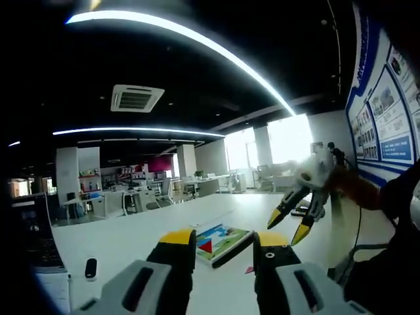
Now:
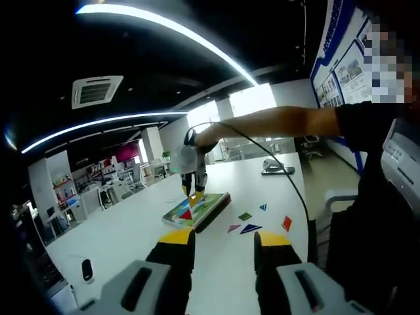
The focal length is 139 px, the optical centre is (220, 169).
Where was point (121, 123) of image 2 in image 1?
[158, 135]
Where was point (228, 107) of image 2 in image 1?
[265, 136]
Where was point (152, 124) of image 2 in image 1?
[189, 141]
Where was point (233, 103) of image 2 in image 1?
[270, 132]
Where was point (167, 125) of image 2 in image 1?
[204, 144]
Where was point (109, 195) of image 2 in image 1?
[134, 200]
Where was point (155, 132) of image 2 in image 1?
[190, 150]
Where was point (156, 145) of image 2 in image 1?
[190, 162]
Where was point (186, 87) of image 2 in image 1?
[226, 110]
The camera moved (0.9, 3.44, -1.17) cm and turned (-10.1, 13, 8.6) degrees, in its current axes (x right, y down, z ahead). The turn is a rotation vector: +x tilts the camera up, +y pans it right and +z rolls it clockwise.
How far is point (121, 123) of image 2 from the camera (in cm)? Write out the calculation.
Match in image 1: (158, 135)
Lens distortion: too large to triangulate
Depth by eye ≈ 380.4 cm
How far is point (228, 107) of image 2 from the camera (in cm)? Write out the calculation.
Match in image 1: (265, 136)
Lens distortion: small
With the camera's turn undone = (265, 136) rotated by (10.1, -13, -8.6) degrees = (226, 106)
Shift in x = 226 - 228 = -2 px, too small to triangulate
Depth by eye ≈ 446.8 cm
